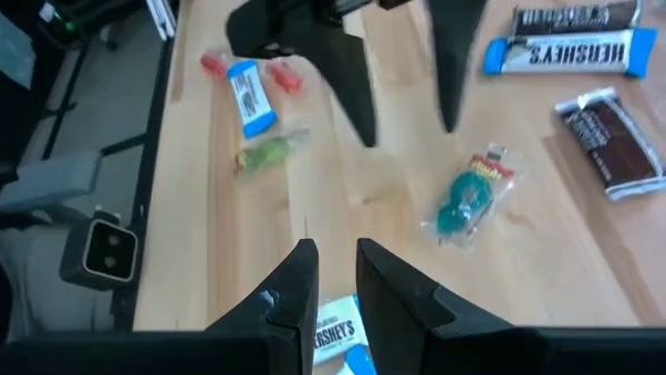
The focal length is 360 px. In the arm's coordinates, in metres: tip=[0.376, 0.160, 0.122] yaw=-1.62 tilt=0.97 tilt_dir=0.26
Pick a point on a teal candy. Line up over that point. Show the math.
Teal candy: pixel (456, 214)
Spot straight below the gripper: (418, 329)
Offset right in the image: about 0.034 m
Offset up in the image: about 0.065 m
Image right, in the arm's axes = (cos(yaw), sin(yaw)) = (cos(-1.62), sin(-1.62)) = (-0.049, -0.999)
Image up, in the arm's axes = (-sin(yaw), cos(yaw)) = (0.999, -0.049)
Move = offset right * image right + offset up * image up = 0.034 * (-0.049, -0.999) + 0.065 * (0.999, -0.049) = (0.063, -0.037) m
Goal = tip + move = (0.376, 0.160) + (0.063, -0.037) = (0.439, 0.123) m
Distance to move = sqrt(0.063^2 + (-0.037)^2) = 0.073 m
Lined up before moving (within 0.02 m)? 0.073 >= 0.02, so no
